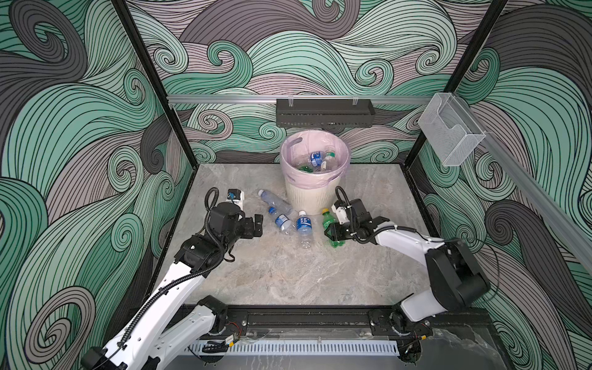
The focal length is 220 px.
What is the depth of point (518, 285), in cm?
67.3
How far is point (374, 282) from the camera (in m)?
0.839
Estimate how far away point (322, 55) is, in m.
0.848
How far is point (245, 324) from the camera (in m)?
0.742
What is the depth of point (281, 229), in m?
0.941
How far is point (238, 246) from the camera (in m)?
0.933
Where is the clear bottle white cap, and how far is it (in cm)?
(273, 200), 102.5 cm
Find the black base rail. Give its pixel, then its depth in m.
(237, 320), 0.759 m
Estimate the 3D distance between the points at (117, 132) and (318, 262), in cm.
84.3
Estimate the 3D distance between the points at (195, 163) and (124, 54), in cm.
58.7
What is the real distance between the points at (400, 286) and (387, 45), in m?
0.893
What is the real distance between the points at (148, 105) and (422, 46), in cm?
107.2
